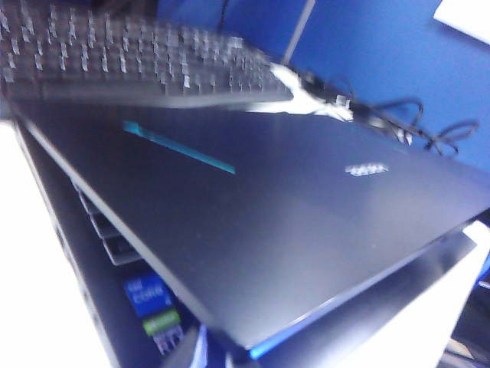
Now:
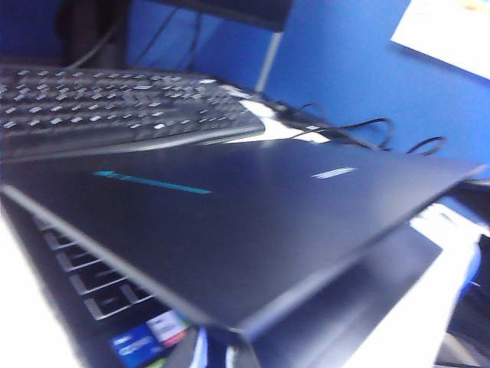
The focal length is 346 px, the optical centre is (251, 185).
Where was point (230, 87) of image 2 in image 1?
[260, 52]
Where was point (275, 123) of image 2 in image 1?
[302, 94]
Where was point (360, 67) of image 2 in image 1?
[397, 43]
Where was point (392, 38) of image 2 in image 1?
[435, 16]
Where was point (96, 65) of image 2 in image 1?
[126, 17]
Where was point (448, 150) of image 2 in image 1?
[479, 139]
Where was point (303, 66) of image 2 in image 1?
[336, 38]
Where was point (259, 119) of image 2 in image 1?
[287, 90]
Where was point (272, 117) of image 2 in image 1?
[300, 88]
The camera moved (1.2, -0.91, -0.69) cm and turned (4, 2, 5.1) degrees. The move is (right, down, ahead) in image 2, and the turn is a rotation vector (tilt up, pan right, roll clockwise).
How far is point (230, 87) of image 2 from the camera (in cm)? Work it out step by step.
Same point in image 1: (260, 52)
Lens distortion: small
Corrected for the turn = (260, 52) rotated by (-4, -2, -5.1) degrees = (237, 79)
Disparity in y = 79 − 87 = -8 px, too small to triangulate
Estimated depth ≈ 72.8 cm
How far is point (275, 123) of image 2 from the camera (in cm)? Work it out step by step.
Same point in image 1: (302, 94)
Lens distortion: small
Corrected for the turn = (302, 94) rotated by (-4, -2, -5.1) degrees = (282, 116)
Disparity in x = 282 − 275 = 7 px, too small to triangulate
Estimated depth ≈ 61.4 cm
